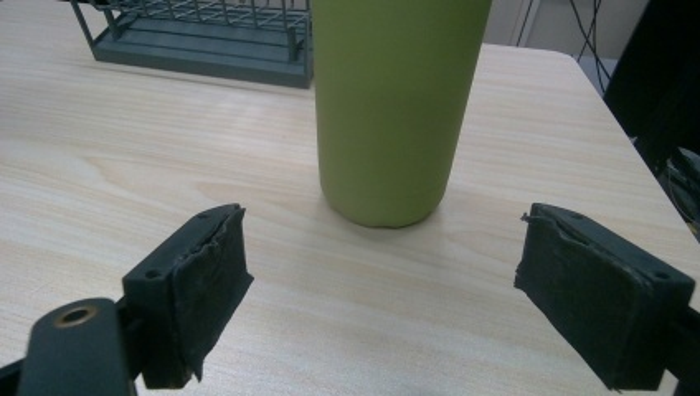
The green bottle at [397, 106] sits 14.5 centimetres from the camera.
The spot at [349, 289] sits 16.1 centimetres from the camera.
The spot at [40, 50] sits 38.0 centimetres from the camera.
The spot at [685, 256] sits 18.4 centimetres from the camera.
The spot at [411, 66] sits 13.4 centimetres from the camera.
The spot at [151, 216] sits 19.1 centimetres from the camera.
